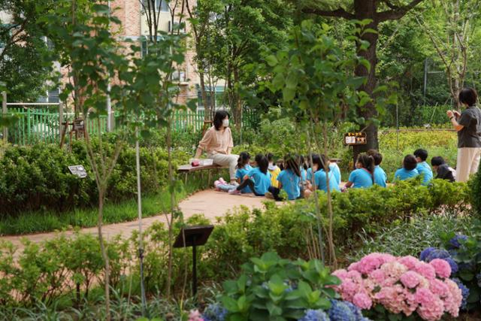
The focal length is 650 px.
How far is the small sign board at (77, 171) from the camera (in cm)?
852.3
